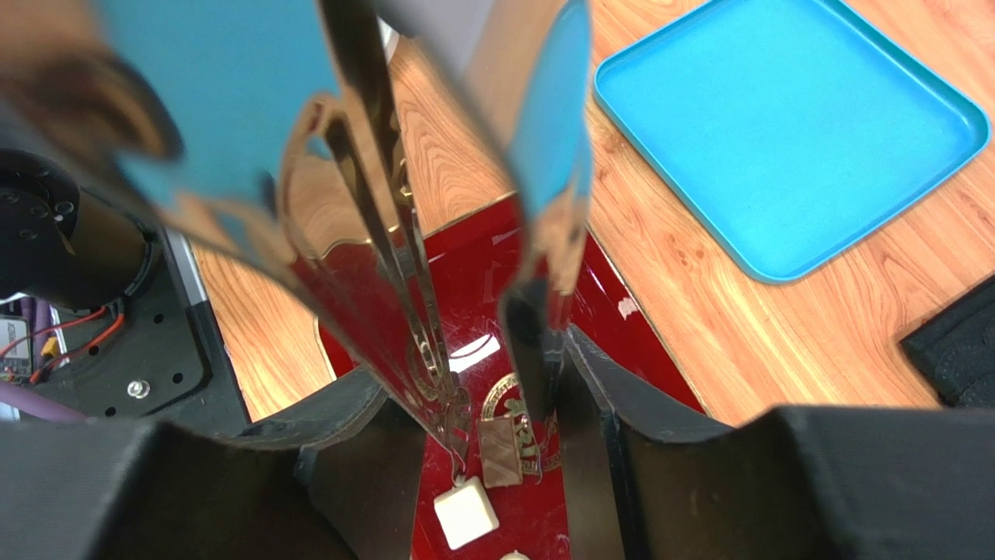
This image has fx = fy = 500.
Operator: Please say whether the tray at (789, 119) appears left or right of the gold emblem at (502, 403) in the photo.
[A] right
[B] left
Robot: [A]
Operator: Toward the tray at (789, 119), does the gold emblem need to move up or down in the image?
[A] up
[B] down
Robot: [A]
